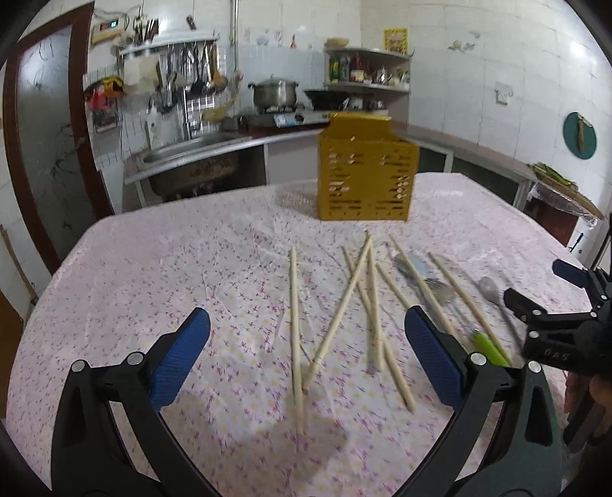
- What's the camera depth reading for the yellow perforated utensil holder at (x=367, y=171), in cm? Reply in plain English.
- The z-distance from the camera to the yellow perforated utensil holder at (x=367, y=171) is 33 cm.
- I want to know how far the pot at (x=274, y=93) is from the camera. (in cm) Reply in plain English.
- From where the picture was taken, the pot at (x=274, y=93) is about 107 cm away.
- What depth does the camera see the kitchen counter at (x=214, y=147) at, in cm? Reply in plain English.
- The kitchen counter at (x=214, y=147) sits 84 cm from the camera.
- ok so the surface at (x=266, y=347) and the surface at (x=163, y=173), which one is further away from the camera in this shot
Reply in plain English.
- In terms of distance to the camera, between the surface at (x=266, y=347) and the surface at (x=163, y=173) the larger belongs to the surface at (x=163, y=173).
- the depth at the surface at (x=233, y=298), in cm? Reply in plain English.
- The surface at (x=233, y=298) appears at a camera distance of 24 cm.
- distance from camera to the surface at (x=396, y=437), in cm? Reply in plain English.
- In this image, the depth of the surface at (x=396, y=437) is roughly 12 cm.
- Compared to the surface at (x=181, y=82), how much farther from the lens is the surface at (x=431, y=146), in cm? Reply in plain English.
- Subtracting the depth of the surface at (x=181, y=82) from that of the surface at (x=431, y=146) gives 37 cm.
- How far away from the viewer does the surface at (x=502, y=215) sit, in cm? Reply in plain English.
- The surface at (x=502, y=215) appears at a camera distance of 38 cm.
